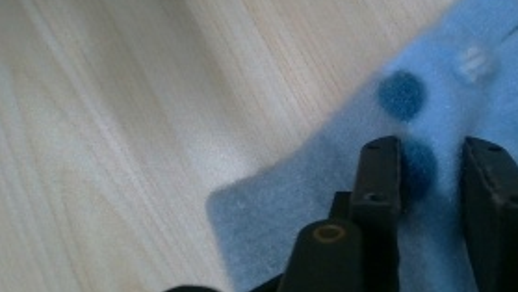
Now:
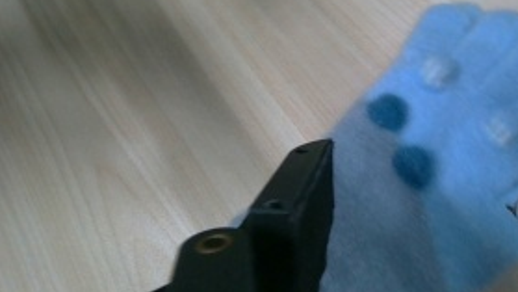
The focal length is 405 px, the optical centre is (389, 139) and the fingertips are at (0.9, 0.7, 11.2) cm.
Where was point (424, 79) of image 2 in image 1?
[459, 66]
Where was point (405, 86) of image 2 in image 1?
[432, 64]
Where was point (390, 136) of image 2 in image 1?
[396, 123]
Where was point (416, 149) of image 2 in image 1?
[426, 150]
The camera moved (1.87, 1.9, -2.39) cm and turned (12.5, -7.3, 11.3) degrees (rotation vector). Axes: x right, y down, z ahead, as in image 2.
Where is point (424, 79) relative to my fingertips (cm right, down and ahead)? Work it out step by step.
In image 1: (459, 66)
Lens distortion: small
Without the rotation = (459, 66) rotated by (-12.5, 7.3, -11.3) degrees = (504, 136)
Disparity in x = 504 - 424 = 80 px
Pixels from centre = 504 - 389 = 115 px
Depth = (focal length * move right - pixels from centre * move ahead) / disparity = (405 * 1.87 - 115 * (-2.39)) / 80 = (757.35 - (-274.85)) / 80 = 1032.2 / 80 = 12.9 cm
Right of the camera = (x - centre x) * depth / focal length = (424 - 389) * 12.9 / 405 = 1.1 cm
Down from the camera = (y - centre y) * depth / focal length = (79 - 139) * 12.9 / 405 = -1.9 cm
Offset = (right, down, depth) - fingertips = (1.1, -1.9, 12.9) - (0.9, 0.7, 11.2) = (0.2, -2.6, 1.7) cm
Between the fingers? no
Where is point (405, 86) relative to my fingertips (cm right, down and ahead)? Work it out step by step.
In image 1: (432, 64)
Lens distortion: small
Without the rotation = (432, 64) rotated by (-12.5, 7.3, -11.3) degrees = (477, 140)
Disparity in x = 477 - 405 = 72 px
Pixels from centre = 477 - 389 = 88 px
Depth = (focal length * move right - pixels from centre * move ahead) / disparity = (405 * 1.87 - 88 * (-2.39)) / 72 = (757.35 - (-210.32)) / 72 = 967.67 / 72 = 13.4 cm
Right of the camera = (x - centre x) * depth / focal length = (405 - 389) * 13.4 / 405 = 0.5 cm
Down from the camera = (y - centre y) * depth / focal length = (86 - 139) * 13.4 / 405 = -1.8 cm
Offset = (right, down, depth) - fingertips = (0.5, -1.8, 13.4) - (0.9, 0.7, 11.2) = (-0.4, -2.5, 2.2) cm
Between the fingers? no
